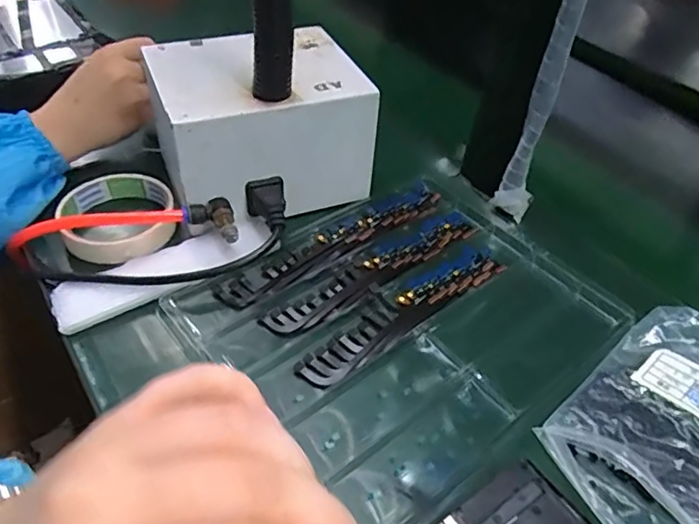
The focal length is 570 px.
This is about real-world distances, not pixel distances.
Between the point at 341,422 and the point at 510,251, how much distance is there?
8.05 inches

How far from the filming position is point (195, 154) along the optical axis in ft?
1.319

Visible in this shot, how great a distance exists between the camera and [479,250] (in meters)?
0.457

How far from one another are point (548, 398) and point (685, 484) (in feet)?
0.277

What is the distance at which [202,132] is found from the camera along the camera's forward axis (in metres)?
0.392

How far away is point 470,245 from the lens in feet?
1.511

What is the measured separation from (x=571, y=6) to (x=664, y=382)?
252 millimetres

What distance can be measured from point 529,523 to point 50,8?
0.754m

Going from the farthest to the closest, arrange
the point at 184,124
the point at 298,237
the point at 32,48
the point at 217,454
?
the point at 32,48 → the point at 298,237 → the point at 184,124 → the point at 217,454

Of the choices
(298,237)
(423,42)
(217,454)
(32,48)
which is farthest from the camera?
(423,42)

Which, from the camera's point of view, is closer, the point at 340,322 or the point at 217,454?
the point at 217,454

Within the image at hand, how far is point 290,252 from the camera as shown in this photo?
444 millimetres

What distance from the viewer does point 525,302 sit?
417 millimetres

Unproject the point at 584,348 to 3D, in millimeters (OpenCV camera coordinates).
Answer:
(161, 60, 390)

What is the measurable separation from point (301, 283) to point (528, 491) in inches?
8.01

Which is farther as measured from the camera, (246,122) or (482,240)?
(482,240)

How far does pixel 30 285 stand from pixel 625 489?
654 mm

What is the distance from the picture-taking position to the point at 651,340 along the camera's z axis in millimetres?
390

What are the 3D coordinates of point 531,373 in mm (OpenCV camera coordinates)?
(120, 74, 374)

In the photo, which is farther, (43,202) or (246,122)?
(43,202)

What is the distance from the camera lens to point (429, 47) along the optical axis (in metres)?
1.869

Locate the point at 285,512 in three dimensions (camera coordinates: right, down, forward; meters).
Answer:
(-0.015, 0.059, 0.133)

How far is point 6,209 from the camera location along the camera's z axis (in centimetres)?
43.6
